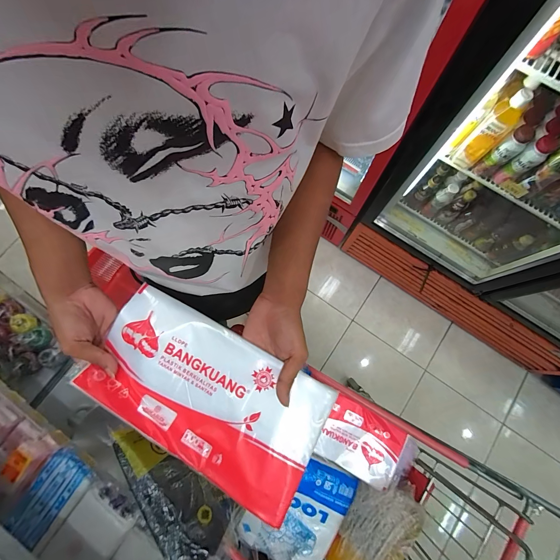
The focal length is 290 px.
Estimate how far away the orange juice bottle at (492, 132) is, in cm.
68.1
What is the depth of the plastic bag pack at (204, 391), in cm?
35.5
